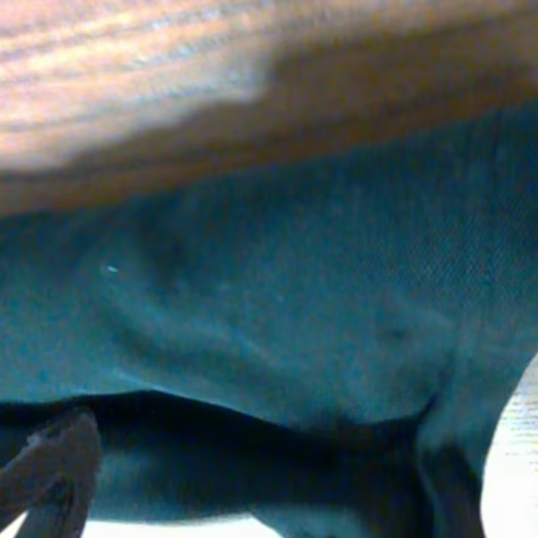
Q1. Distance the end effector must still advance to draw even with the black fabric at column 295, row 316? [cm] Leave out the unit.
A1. 2.1

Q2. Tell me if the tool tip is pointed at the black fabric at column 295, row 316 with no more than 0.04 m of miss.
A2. yes

